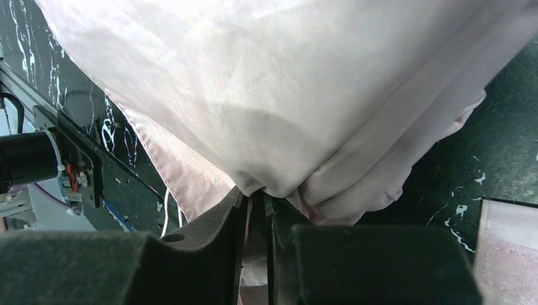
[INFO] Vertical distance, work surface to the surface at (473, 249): 0 mm
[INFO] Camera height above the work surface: 116 mm
